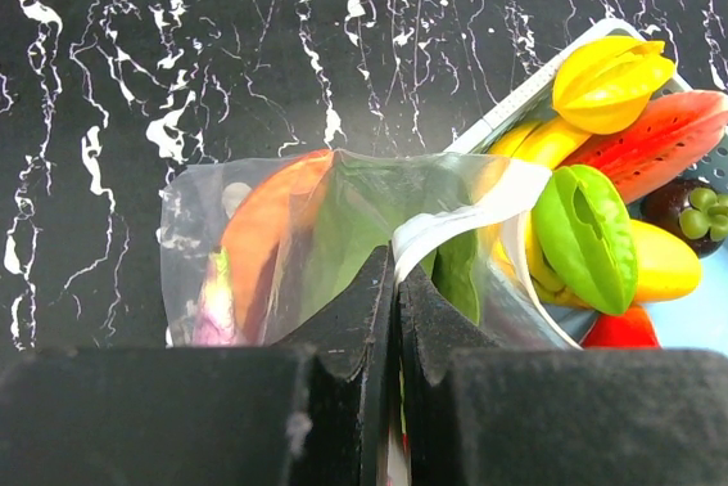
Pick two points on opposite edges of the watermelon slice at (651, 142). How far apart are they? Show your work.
Real size ≈ 5.1 cm
Edge pixels: (638, 120), (672, 178)
Size in pixels = √((672 - 638)² + (178 - 120)²) = 67 px
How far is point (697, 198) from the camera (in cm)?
37.1
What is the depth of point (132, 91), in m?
0.38
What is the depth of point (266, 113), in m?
0.40
